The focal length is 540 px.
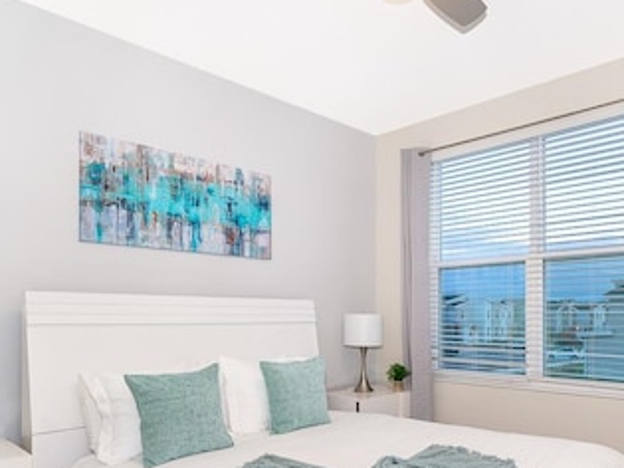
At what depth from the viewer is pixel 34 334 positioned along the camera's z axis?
2912 mm

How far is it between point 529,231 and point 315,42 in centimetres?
194

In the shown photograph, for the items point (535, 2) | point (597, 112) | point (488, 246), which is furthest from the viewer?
point (488, 246)

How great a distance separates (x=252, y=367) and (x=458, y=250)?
6.56 ft

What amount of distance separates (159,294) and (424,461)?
2.02 meters

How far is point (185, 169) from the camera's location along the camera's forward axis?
12.2ft

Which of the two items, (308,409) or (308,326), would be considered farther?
(308,326)

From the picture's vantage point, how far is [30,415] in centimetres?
278

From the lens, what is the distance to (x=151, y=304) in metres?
3.29

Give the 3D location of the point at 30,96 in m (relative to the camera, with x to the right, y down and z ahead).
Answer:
(-1.43, -0.69, 3.25)

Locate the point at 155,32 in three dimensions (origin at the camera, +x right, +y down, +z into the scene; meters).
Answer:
(-0.86, -1.13, 3.49)

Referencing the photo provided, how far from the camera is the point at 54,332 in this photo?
296 cm

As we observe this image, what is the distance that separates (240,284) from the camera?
3.91 m

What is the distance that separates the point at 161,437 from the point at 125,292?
1.14m

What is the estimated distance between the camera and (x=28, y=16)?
3.29 m

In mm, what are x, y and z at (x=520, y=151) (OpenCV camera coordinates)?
(1567, -610, 3942)

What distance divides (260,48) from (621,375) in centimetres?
309

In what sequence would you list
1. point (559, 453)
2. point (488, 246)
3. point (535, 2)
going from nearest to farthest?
point (559, 453) → point (535, 2) → point (488, 246)

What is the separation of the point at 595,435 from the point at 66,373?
3.15 metres

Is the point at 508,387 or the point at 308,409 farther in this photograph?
the point at 508,387

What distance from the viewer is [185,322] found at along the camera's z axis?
11.1ft

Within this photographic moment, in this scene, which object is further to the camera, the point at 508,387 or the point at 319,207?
the point at 319,207

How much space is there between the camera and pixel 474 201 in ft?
13.9
